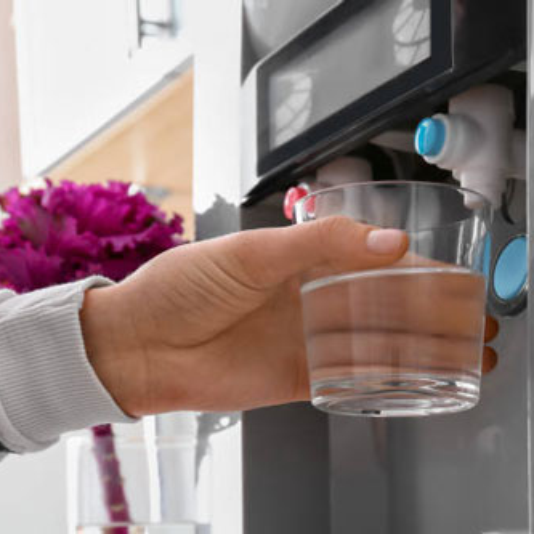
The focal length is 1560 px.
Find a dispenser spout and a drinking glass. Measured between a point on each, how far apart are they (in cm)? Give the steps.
Dispenser spout: pixel (477, 140), depth ≈ 71.1 cm
Drinking glass: pixel (400, 303), depth ≈ 67.2 cm
Offset across the image ≈ 8.2 cm
Depth offset = 71.1 − 67.2 = 3.9 cm
Distance = √(offset across the image² + depth offset²) = √(8.2² + 3.9²) = 9.1 cm
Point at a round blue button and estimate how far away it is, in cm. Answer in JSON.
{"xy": [510, 270], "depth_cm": 73.2}
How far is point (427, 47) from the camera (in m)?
0.687
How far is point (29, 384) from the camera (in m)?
0.845
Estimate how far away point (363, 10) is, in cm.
73.5
